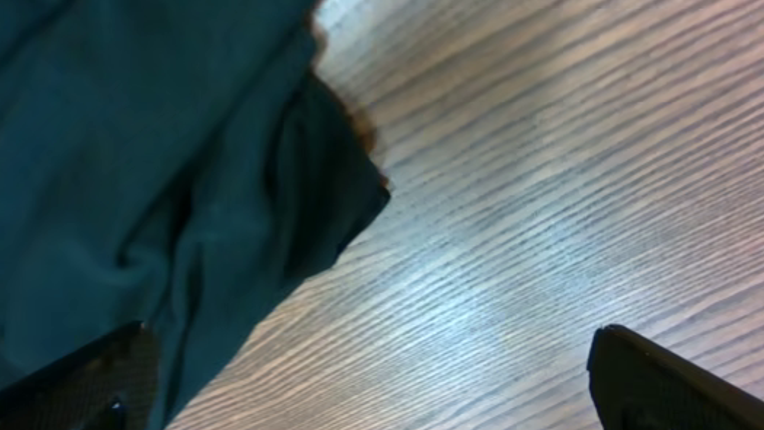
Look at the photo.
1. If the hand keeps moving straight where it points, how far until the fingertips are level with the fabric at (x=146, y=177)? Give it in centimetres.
9.3 centimeters
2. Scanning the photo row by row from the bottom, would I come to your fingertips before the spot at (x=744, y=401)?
no
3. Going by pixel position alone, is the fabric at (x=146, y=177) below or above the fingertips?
above
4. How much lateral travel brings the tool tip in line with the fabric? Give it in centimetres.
8.8 centimeters left
